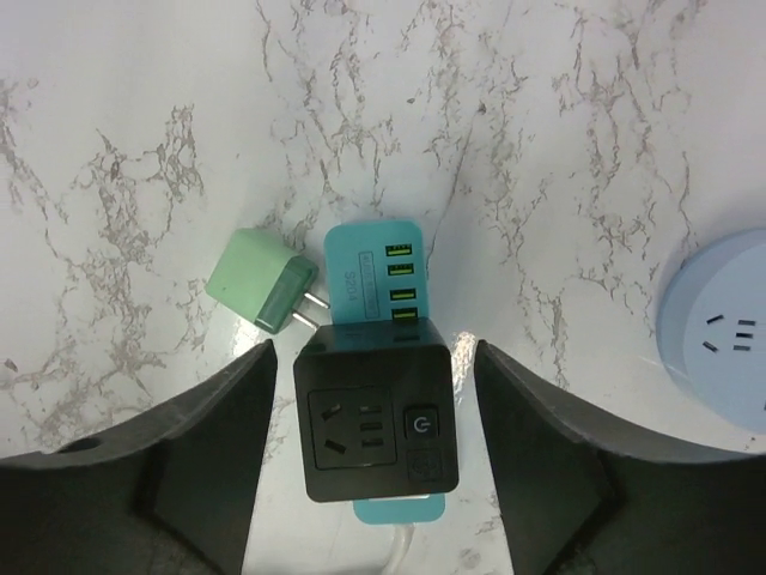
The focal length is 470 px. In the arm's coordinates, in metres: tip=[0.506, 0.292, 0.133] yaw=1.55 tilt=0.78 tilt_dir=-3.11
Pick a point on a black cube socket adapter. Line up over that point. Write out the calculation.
Black cube socket adapter: pixel (374, 382)
Spot straight below the gripper: (381, 332)
Gap right in the picture ≈ -0.002 m
Gap up in the picture ≈ -0.017 m
Picture right, in the arm's axes = (cos(yaw), sin(yaw)) = (cos(1.55), sin(1.55)) = (0.021, 1.000)
Picture up, in the arm's axes = (-sin(yaw), cos(yaw)) = (-1.000, 0.021)
Move = gap right * picture right + gap up * picture up = -0.002 * (0.021, 1.000) + (-0.017) * (-1.000, 0.021) = (0.017, -0.002) m
Goal = tip + move = (0.506, 0.292) + (0.017, -0.002) = (0.523, 0.290) m
Length of the move = sqrt(0.017^2 + (-0.002)^2) = 0.017 m
Lined up before the move (within 0.02 m)? 0.017 < 0.02, so yes
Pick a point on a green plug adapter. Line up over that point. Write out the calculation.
Green plug adapter: pixel (259, 278)
Spot straight below the gripper: (381, 332)
Gap right in the picture ≈ -0.063 m
Gap up in the picture ≈ 0.019 m
Picture right, in the arm's axes = (cos(yaw), sin(yaw)) = (cos(1.55), sin(1.55)) = (0.021, 1.000)
Picture up, in the arm's axes = (-sin(yaw), cos(yaw)) = (-1.000, 0.021)
Move = gap right * picture right + gap up * picture up = -0.063 * (0.021, 1.000) + 0.019 * (-1.000, 0.021) = (-0.020, -0.063) m
Goal = tip + move = (0.506, 0.292) + (-0.020, -0.063) = (0.486, 0.229) m
Length of the move = sqrt((-0.020)^2 + (-0.063)^2) = 0.066 m
Lined up before the move (within 0.02 m)? 0.066 >= 0.02, so no
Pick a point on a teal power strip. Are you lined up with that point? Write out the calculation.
Teal power strip: pixel (376, 258)
Spot straight below the gripper: (381, 332)
Gap right in the picture ≈ -0.005 m
Gap up in the picture ≈ 0.028 m
Picture right, in the arm's axes = (cos(yaw), sin(yaw)) = (cos(1.55), sin(1.55)) = (0.021, 1.000)
Picture up, in the arm's axes = (-sin(yaw), cos(yaw)) = (-1.000, 0.021)
Move = gap right * picture right + gap up * picture up = -0.005 * (0.021, 1.000) + 0.028 * (-1.000, 0.021) = (-0.028, -0.004) m
Goal = tip + move = (0.506, 0.292) + (-0.028, -0.004) = (0.478, 0.288) m
Length of the move = sqrt((-0.028)^2 + (-0.004)^2) = 0.028 m
Lined up (within 0.02 m)? 0.028 >= 0.02, so no
